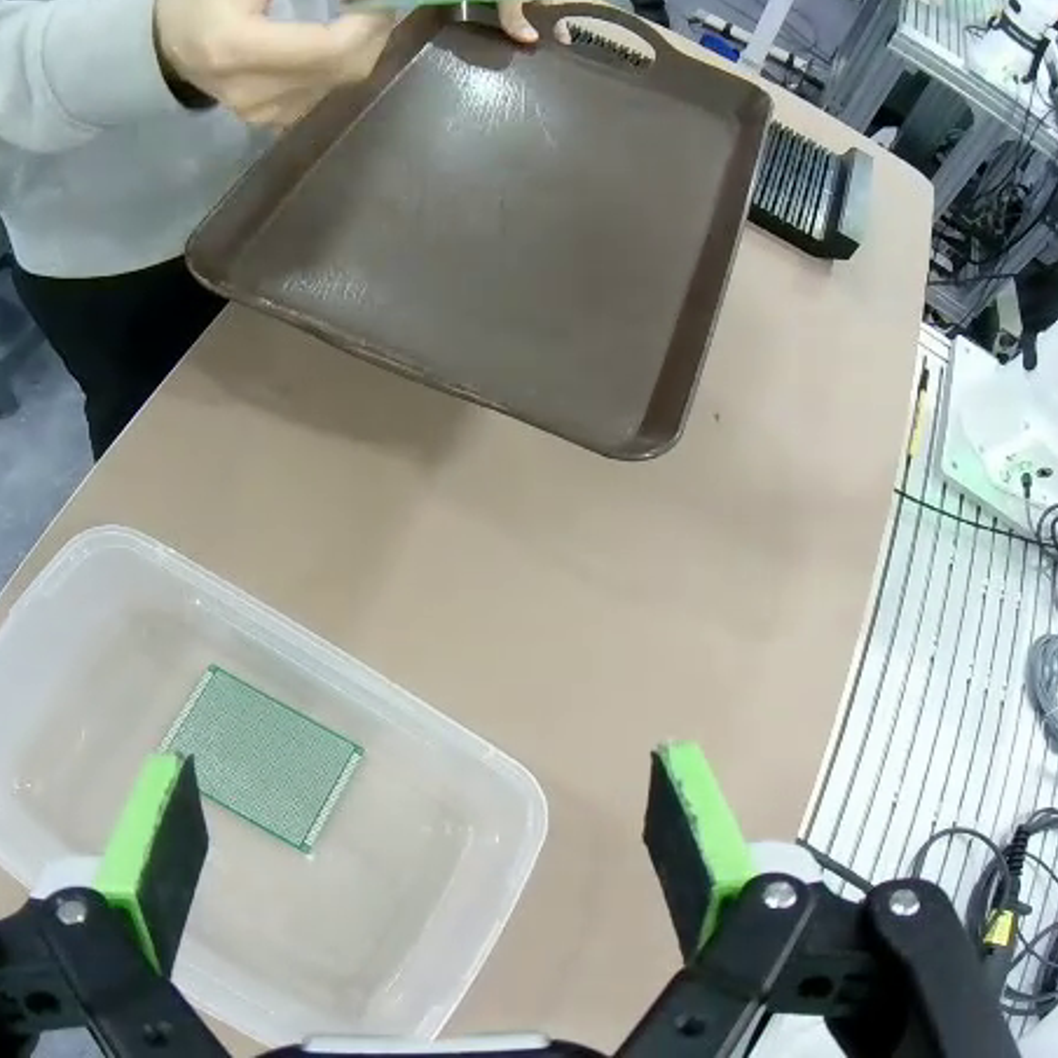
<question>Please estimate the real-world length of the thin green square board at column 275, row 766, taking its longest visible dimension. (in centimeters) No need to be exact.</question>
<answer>12 centimetres</answer>
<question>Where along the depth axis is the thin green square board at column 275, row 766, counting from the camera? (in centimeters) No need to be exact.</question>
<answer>53 centimetres</answer>
